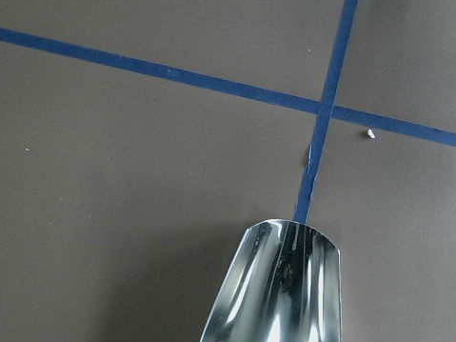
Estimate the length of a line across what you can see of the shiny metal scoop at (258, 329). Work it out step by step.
Physical span ≈ 9.7 cm
Endpoints: (205, 329), (340, 329)
Span in pixels = 340 - 205 = 135 px
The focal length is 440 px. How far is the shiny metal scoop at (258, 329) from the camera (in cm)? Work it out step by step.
Depth = focal length × physical span / span in pixels = 440 × 9.7 / 135 = 31.6 cm
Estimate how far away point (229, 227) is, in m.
0.338
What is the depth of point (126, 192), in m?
0.337
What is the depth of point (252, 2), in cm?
34.1
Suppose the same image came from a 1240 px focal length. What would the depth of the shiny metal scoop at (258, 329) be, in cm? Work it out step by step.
Depth = focal length × physical span / span in pixels = 1240 × 9.7 / 135 = 89.1 cm
